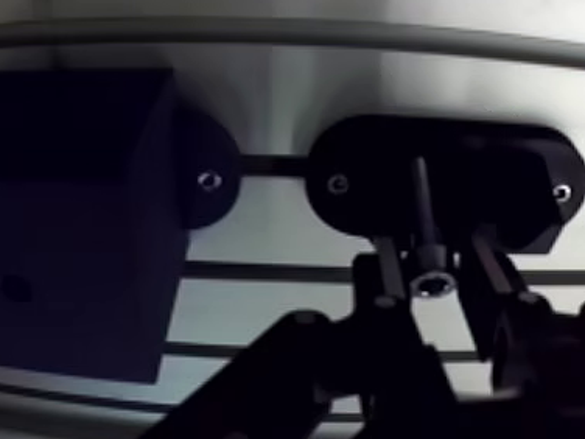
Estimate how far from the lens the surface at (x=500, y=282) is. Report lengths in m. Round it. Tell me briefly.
The depth of the surface at (x=500, y=282) is 0.15 m.

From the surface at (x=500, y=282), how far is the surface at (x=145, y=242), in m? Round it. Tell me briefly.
From the surface at (x=500, y=282) to the surface at (x=145, y=242) it is 0.10 m.

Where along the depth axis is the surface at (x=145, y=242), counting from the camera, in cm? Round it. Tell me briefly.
The range from the camera to the surface at (x=145, y=242) is 16 cm.

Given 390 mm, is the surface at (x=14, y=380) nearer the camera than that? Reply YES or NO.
YES

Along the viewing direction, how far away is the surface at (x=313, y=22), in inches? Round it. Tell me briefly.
Along the camera's viewing axis, the surface at (x=313, y=22) is 7 in out.

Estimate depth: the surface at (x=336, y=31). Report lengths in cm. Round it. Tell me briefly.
The depth of the surface at (x=336, y=31) is 19 cm.

